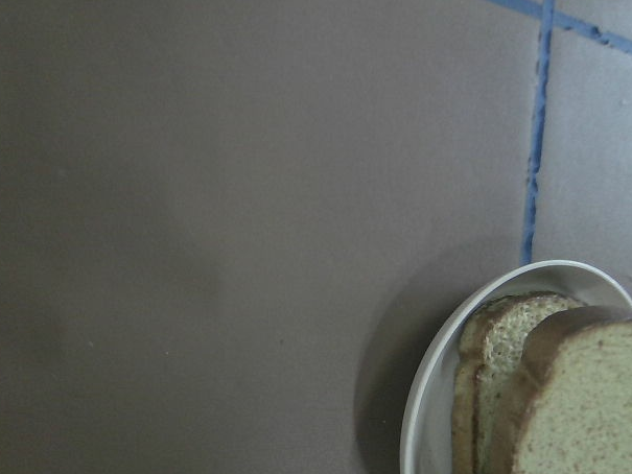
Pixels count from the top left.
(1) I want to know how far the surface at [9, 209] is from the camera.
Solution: Maybe 0.195 m.
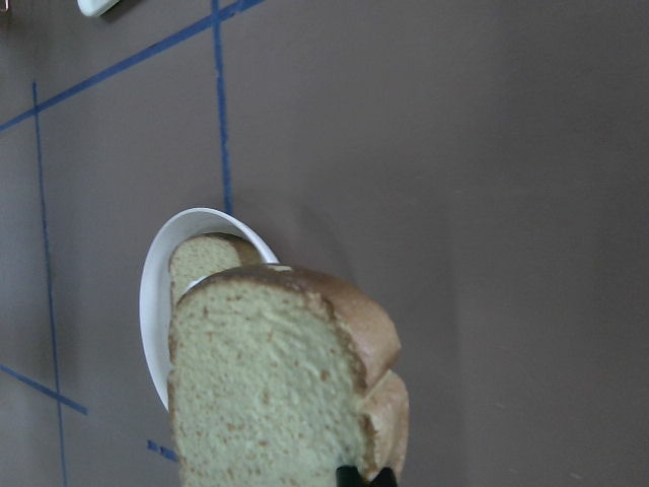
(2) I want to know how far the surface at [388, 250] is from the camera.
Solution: Maybe 0.299 m.
